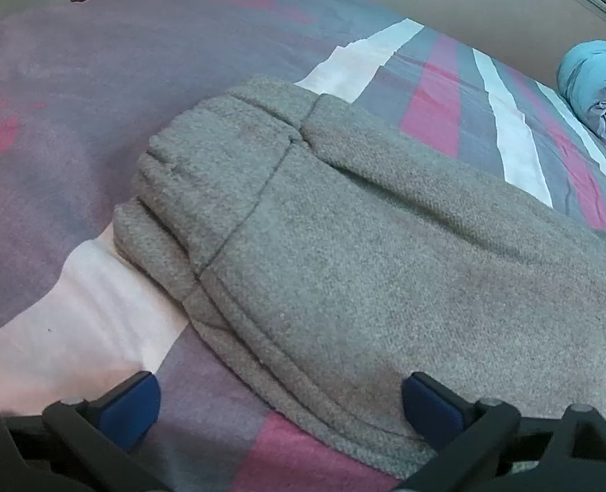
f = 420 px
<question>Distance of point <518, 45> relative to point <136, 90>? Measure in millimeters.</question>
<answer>1611 millimetres</answer>
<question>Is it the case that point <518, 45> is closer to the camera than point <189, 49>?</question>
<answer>Nope</answer>
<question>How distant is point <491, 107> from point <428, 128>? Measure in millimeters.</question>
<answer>214 millimetres</answer>
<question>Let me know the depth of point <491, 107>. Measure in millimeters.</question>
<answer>508 millimetres</answer>
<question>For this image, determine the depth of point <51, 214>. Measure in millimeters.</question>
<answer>158 millimetres</answer>
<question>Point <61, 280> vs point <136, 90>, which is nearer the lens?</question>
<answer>Point <61, 280></answer>
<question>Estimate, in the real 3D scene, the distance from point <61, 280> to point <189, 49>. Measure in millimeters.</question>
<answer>288 millimetres</answer>
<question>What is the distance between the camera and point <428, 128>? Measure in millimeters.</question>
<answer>368 millimetres</answer>
